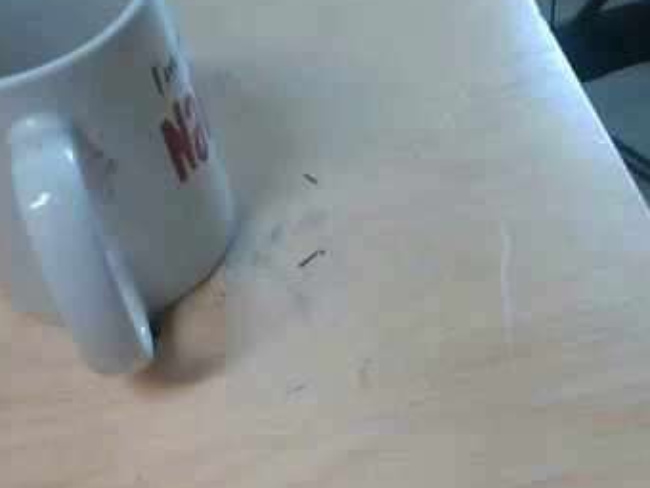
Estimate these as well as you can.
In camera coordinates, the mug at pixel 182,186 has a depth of 353 mm.
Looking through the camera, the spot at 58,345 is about 369 mm away.
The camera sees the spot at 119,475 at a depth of 332 mm.
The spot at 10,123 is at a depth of 309 mm.
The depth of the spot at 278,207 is 395 mm.
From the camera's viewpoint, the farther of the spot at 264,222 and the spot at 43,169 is the spot at 264,222.
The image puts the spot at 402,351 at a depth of 345 mm.
